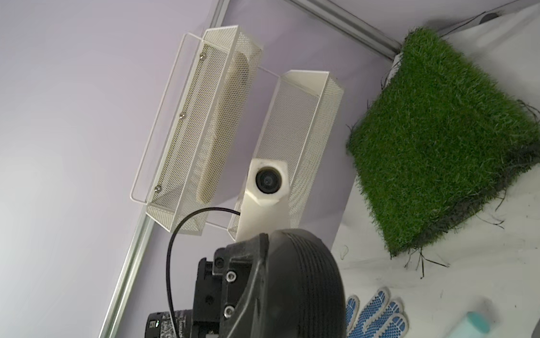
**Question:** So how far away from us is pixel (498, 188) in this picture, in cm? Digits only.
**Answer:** 42.0

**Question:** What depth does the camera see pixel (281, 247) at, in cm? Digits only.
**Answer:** 12.8

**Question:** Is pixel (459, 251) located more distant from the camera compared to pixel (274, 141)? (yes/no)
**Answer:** No

